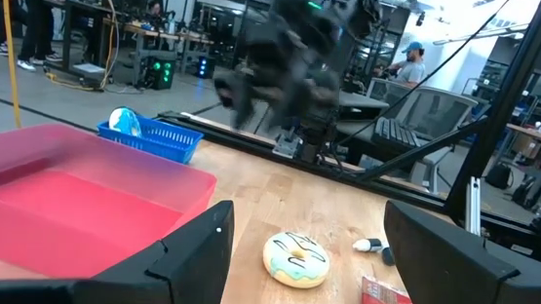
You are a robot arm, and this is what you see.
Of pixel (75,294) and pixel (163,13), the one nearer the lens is pixel (75,294).
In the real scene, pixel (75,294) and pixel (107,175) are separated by 46 centimeters, point to point.
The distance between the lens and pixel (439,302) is 8 centimeters.
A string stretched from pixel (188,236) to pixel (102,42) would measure 479 centimeters.
